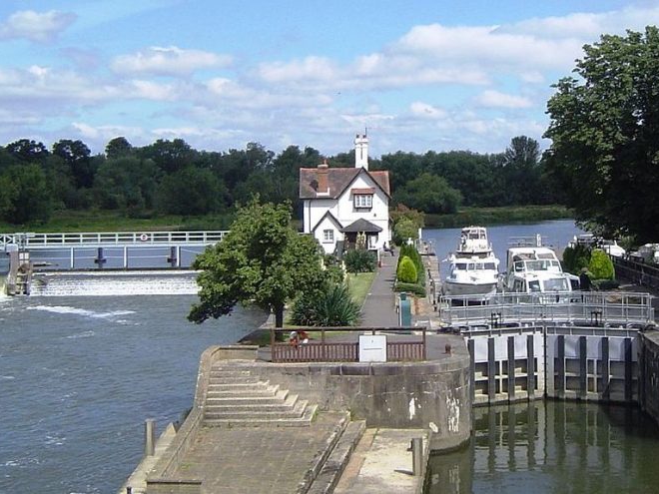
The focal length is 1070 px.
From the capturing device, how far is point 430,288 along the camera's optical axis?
48.6 m

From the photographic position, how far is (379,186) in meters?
78.9

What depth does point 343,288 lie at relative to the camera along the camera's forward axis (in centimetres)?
3445

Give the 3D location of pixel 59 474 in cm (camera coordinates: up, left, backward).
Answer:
(-543, 643, -2593)

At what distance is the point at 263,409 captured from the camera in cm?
2495

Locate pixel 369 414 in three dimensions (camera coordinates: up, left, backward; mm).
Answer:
(-4125, -996, -26240)

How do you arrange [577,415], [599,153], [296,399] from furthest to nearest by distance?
[599,153], [577,415], [296,399]

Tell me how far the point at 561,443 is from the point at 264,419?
8672 mm

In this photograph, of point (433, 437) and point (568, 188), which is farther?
point (568, 188)

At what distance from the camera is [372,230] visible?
252 ft

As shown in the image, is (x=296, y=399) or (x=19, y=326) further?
(x=19, y=326)

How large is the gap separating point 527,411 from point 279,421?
10.1 m

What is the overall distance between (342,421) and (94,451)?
6.97 m

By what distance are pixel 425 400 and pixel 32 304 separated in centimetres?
3903

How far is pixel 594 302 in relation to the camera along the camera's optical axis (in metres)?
34.1

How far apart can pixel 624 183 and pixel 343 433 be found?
2776cm

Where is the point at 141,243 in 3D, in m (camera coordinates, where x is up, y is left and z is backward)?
(0.28, 13.19, -75.99)

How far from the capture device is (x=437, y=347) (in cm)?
2954

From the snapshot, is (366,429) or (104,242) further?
(104,242)

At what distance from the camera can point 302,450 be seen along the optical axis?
22.7 m

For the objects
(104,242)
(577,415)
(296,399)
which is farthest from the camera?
(104,242)

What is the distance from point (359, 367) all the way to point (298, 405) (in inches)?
72.7

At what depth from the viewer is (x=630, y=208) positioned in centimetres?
4825
